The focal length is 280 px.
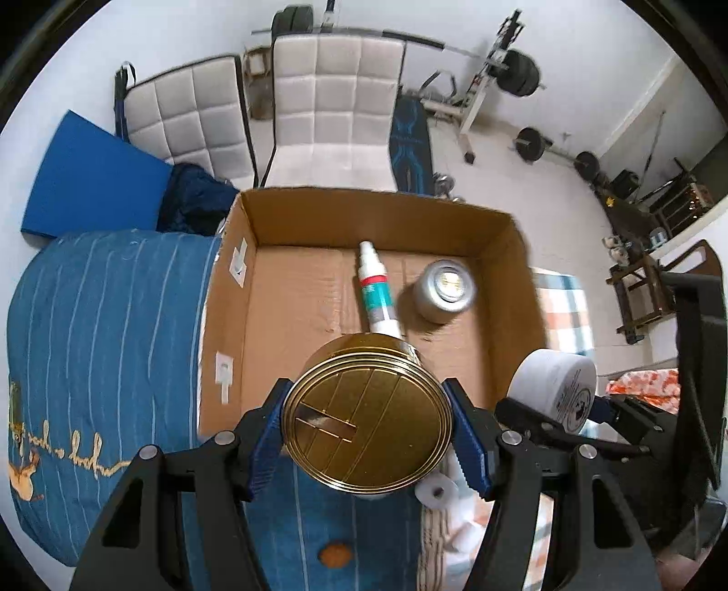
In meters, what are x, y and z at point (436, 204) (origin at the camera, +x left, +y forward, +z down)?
(-0.081, 0.299, -0.120)

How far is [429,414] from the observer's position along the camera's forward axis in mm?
93

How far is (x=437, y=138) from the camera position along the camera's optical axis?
1.60m

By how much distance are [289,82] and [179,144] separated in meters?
0.38

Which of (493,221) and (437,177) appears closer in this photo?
(493,221)

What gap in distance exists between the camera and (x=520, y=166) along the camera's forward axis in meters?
1.68

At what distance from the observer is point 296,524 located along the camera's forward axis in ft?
0.85

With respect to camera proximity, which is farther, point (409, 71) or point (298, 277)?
point (409, 71)

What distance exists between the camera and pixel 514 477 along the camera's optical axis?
2.19 inches

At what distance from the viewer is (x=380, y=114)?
30.16 inches

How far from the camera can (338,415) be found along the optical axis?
3.66 inches

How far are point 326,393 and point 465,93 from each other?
7.130ft

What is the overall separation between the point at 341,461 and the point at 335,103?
37.65 inches

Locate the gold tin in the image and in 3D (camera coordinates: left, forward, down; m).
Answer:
[366,415], at (0.000, 0.093, 0.037)

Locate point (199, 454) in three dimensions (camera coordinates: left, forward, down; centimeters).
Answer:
(4.8, 6.3, 4.3)

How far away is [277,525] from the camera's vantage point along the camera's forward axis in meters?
0.26

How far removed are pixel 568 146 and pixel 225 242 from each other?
2.88 metres

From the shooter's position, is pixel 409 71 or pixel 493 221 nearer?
pixel 493 221
